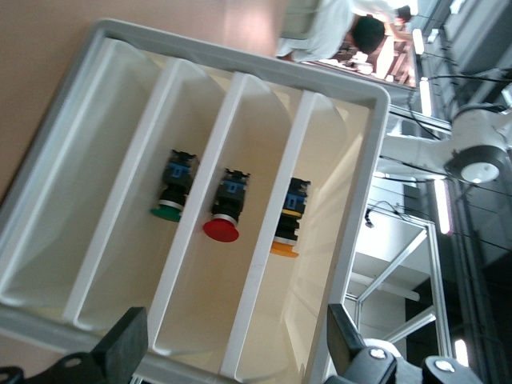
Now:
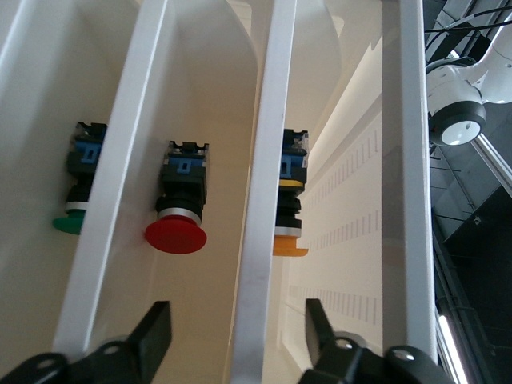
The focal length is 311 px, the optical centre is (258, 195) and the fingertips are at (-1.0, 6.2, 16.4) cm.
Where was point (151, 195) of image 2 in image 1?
[210, 202]
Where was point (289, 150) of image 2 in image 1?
[296, 192]
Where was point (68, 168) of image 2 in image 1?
[163, 178]
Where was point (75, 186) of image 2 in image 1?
[166, 189]
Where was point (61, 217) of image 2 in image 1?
[156, 207]
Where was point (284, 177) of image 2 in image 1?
[290, 208]
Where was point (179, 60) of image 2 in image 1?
[240, 122]
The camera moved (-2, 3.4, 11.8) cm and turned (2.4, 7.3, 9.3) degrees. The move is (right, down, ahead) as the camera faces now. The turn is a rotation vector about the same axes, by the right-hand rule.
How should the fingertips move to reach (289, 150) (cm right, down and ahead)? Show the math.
Same point in image 1: (296, 192)
Lens distortion: small
Corrected for the turn = (296, 192) rotated by (-2.4, -7.3, -9.3) degrees = (256, 202)
Parallax in y = 202 − 150 = 52 px
Pixels from centre = 202 − 195 = 7 px
Depth = (focal length × move down − pixels from centre × move ahead) ÷ parallax = (311 × 3.4 − 7 × 11.8) ÷ 52 = (1057.4 − 82.6) ÷ 52 = 974.8 ÷ 52 = 18.7 cm
Right of the camera = (x − centre x) × depth ÷ focal length = (289 − 258) × 18.7 ÷ 311 = 1.9 cm
Down from the camera = (y − centre y) × depth ÷ focal length = (150 − 195) × 18.7 ÷ 311 = -2.7 cm
Offset = (right, down, depth) − fingertips = (1.9, -2.7, 18.7) − (-1.0, 6.2, 16.4) = (2.9, -8.9, 2.3) cm
Between the fingers? no
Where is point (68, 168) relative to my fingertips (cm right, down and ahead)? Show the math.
Same point in image 1: (163, 178)
Lens distortion: small
Corrected for the turn = (163, 178) rotated by (-2.4, -7.3, -9.3) degrees = (117, 210)
Parallax in x = 117 − 68 = 49 px
Pixels from centre = 117 − 258 = -141 px
Depth = (focal length × move right − pixels from centre × move ahead) ÷ parallax = (311 × (-2) − (-141) × 11.8) ÷ 49 = (-622 − (-1663.8)) ÷ 49 = 1041.8 ÷ 49 = 21.3 cm
Right of the camera ≈ -13.2 cm
Down from the camera ≈ -1.9 cm
Offset = (right, down, depth) − fingertips = (-13.2, -1.9, 21.3) − (-1.0, 6.2, 16.4) = (-12.2, -8.1, 4.9) cm
Between the fingers? no
